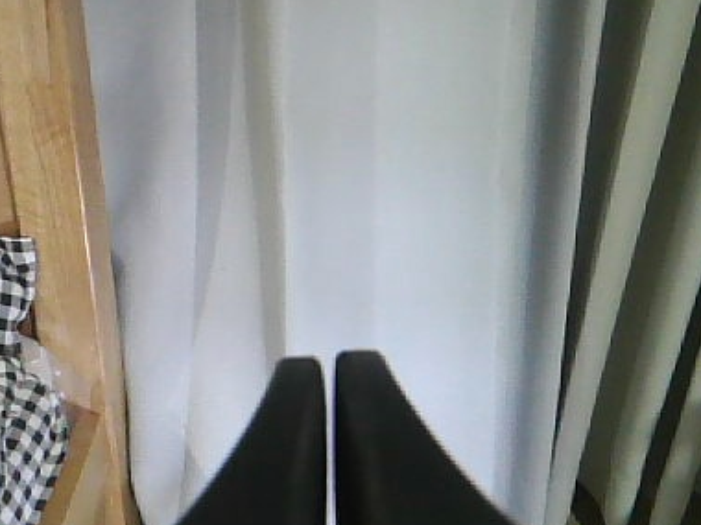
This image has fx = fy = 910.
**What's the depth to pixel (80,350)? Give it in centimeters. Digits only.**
85.8

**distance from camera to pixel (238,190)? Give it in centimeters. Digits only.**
88.7

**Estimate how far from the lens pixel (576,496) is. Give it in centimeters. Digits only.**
135.1

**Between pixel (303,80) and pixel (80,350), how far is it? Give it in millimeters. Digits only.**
329

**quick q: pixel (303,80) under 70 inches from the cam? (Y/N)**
Y.

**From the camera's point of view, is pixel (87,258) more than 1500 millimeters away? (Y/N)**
N.

